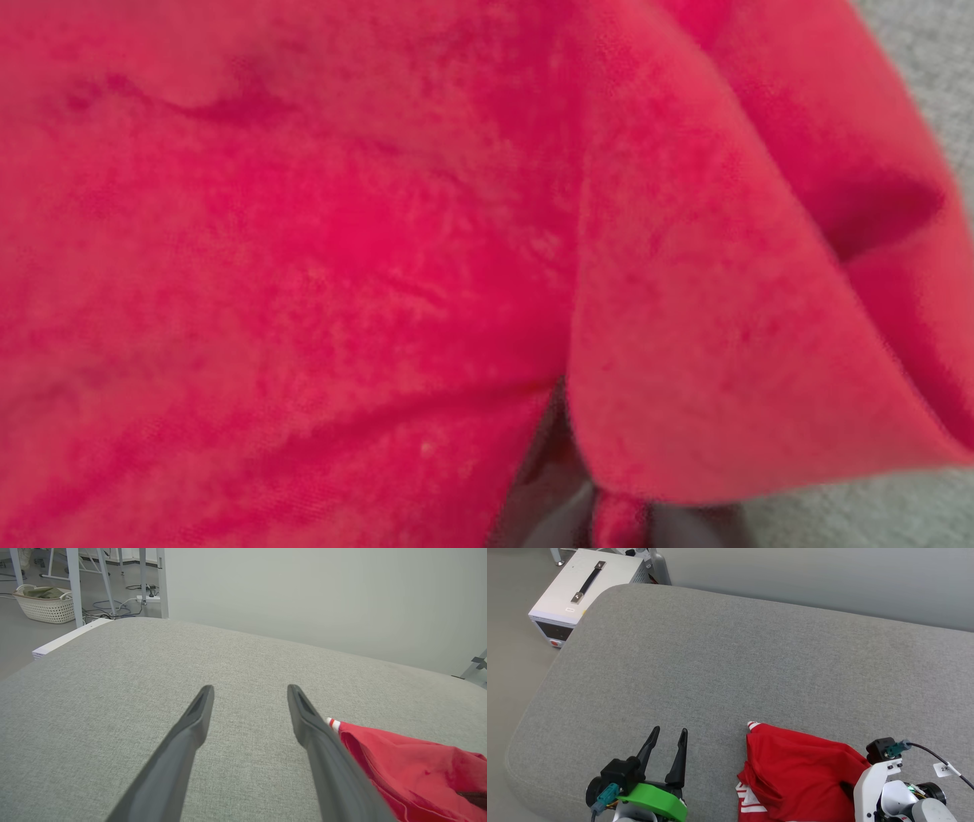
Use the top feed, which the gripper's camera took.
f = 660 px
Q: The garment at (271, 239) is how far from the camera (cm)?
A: 11.4 centimetres.
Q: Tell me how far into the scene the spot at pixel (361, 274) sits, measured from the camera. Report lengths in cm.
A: 10.8 centimetres.
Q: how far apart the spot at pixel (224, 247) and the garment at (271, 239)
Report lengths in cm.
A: 0.9 centimetres.
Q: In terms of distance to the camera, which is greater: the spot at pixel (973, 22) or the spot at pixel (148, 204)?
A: The spot at pixel (148, 204).
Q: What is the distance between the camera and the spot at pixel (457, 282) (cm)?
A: 10.2 centimetres.
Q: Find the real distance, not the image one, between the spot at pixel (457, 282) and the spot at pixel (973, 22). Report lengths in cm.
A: 7.7 centimetres.
